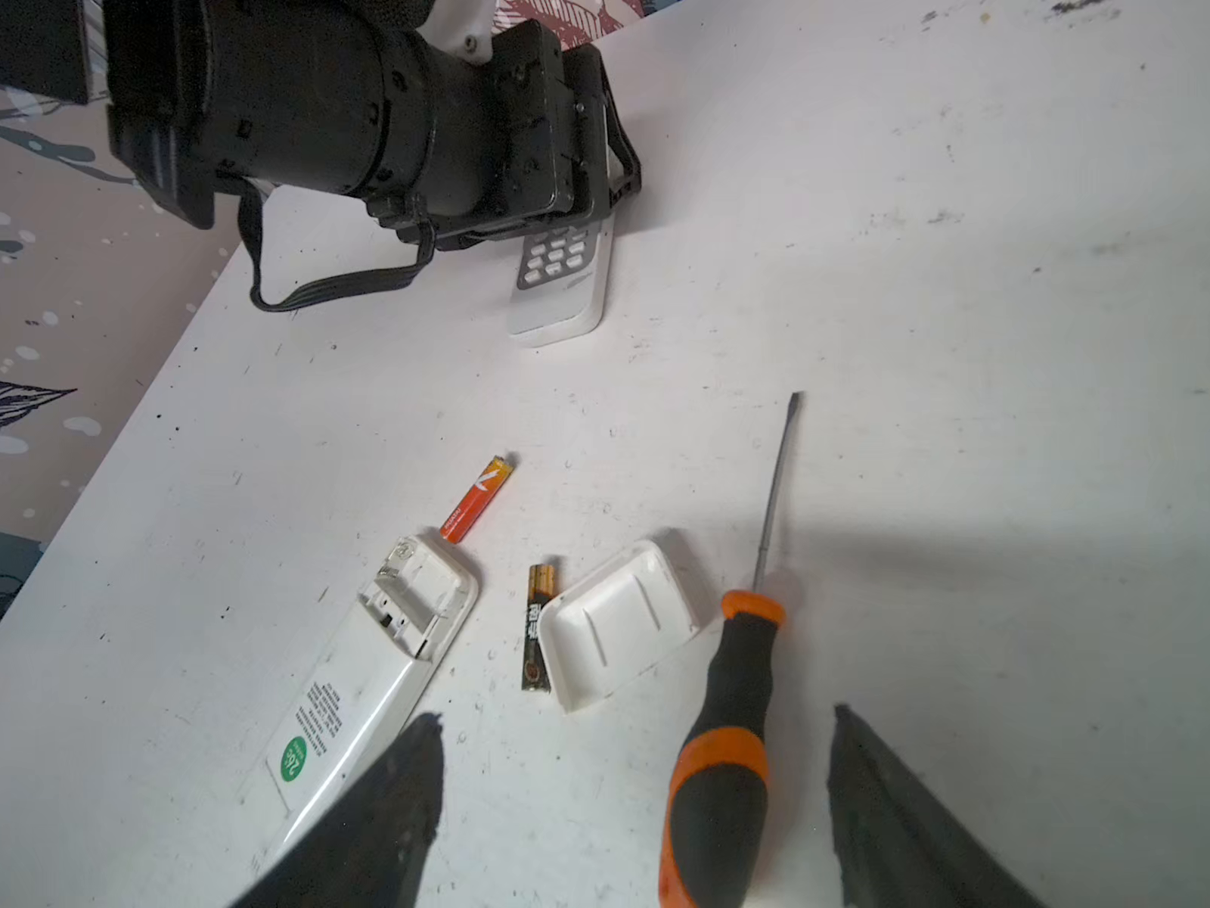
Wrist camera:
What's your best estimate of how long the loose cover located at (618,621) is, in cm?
Maybe 5.5 cm.
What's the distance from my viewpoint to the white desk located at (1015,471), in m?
I'd say 0.151 m.
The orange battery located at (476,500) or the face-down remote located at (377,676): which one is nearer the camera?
The face-down remote is in front.
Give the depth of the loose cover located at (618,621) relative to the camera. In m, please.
Maybe 0.185 m.
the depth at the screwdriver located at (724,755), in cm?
It's about 13.5 cm away.
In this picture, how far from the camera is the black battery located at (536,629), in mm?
That's 190 mm.
